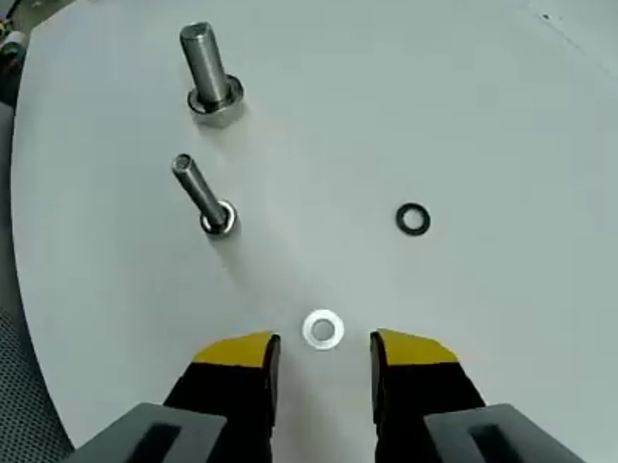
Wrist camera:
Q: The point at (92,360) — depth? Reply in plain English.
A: From the viewpoint of this photo, the point at (92,360) is 14.4 cm away.
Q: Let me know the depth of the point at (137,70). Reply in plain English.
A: The estimated depth of the point at (137,70) from the camera is 22.9 cm.
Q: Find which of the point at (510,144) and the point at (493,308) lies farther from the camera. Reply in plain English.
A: Depth comparison of the point at (510,144) and the point at (493,308): the farther is the point at (510,144).
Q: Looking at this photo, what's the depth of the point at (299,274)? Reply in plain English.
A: The distance between the lens and the point at (299,274) is 16.2 cm.
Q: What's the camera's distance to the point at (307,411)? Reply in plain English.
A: The z-distance from the camera to the point at (307,411) is 13.7 cm.
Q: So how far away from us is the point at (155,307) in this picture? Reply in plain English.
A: The point at (155,307) lies at roughly 15.6 cm from the camera.
